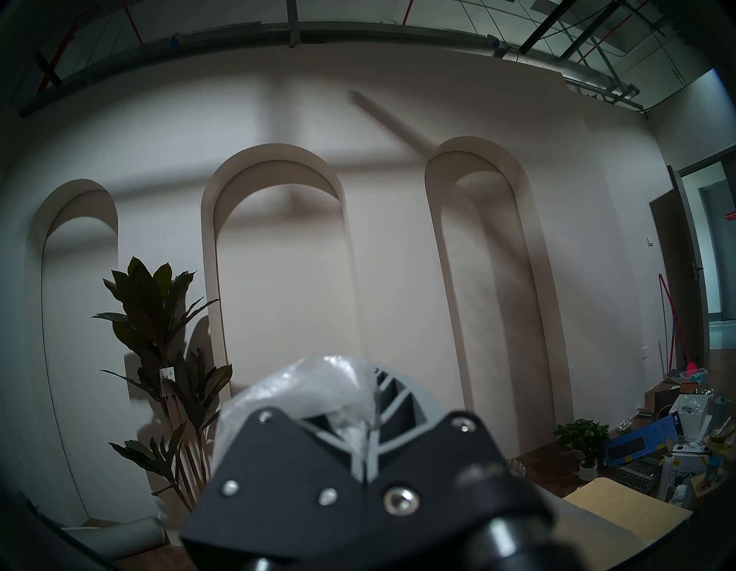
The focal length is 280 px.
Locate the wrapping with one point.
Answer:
(311,384)

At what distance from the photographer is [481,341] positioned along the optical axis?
1.78 metres

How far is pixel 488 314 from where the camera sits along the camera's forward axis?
1.82 metres

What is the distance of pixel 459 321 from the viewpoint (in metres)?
1.78

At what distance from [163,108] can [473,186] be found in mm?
2108

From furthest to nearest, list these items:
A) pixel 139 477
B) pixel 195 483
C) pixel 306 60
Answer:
pixel 306 60 → pixel 139 477 → pixel 195 483

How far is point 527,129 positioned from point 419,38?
107.3 cm

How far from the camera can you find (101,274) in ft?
4.76

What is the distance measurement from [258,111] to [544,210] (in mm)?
1945

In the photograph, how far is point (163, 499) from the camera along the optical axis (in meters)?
1.19

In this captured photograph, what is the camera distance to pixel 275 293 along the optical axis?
1630 mm

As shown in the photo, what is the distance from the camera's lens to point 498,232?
1911mm

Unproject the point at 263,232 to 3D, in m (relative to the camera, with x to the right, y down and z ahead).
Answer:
(-0.604, -0.317, 1.660)

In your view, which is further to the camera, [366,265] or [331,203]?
[331,203]

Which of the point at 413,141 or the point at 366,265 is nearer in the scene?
the point at 366,265

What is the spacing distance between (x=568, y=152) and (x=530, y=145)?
376 mm

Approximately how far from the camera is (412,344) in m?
1.52

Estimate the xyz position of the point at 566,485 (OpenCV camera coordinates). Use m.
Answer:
(1.141, 1.130, 1.294)
